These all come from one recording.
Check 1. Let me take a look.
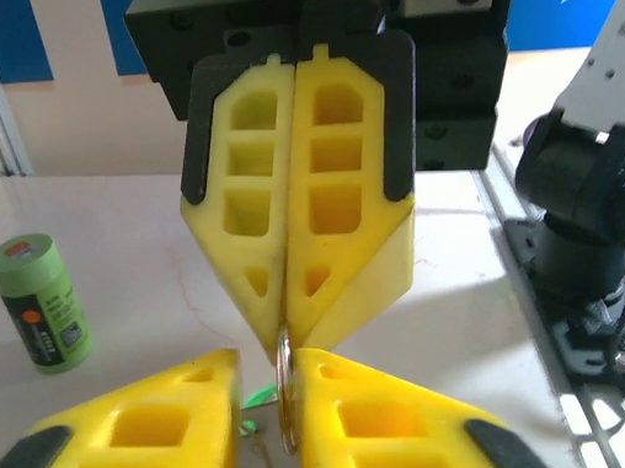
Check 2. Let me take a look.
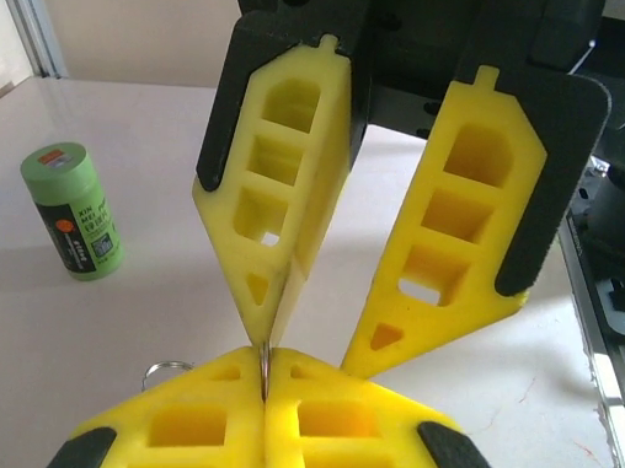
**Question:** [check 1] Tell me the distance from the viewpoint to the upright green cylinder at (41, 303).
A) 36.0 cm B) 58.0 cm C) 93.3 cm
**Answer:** A

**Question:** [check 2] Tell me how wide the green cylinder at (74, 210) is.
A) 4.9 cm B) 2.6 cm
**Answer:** A

